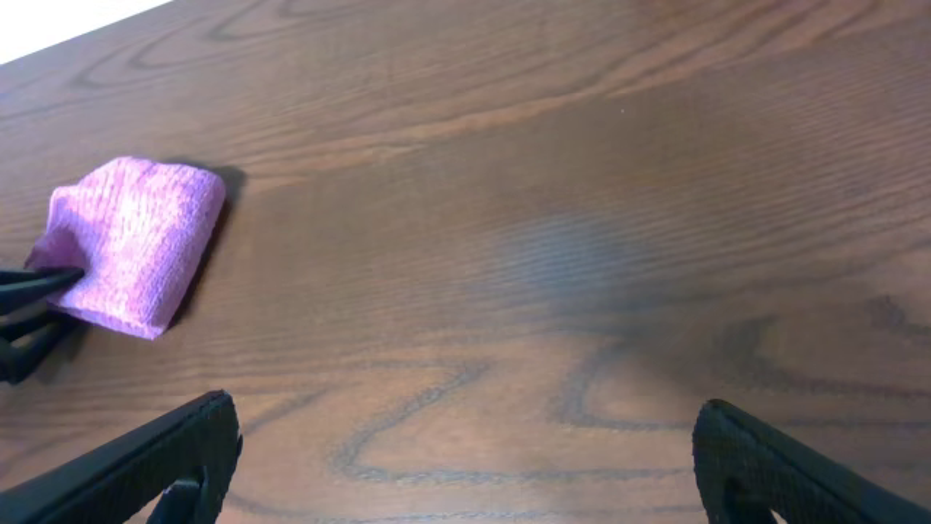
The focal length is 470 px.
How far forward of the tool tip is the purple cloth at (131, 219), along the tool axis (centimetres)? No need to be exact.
Estimated 28 centimetres.
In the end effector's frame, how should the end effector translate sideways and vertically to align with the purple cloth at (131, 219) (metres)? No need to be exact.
You'd move 0.27 metres to the left and 0.06 metres down.
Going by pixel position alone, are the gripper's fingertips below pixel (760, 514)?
No.
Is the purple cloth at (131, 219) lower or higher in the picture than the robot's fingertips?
In the picture, the purple cloth at (131, 219) appears higher than the robot's fingertips.
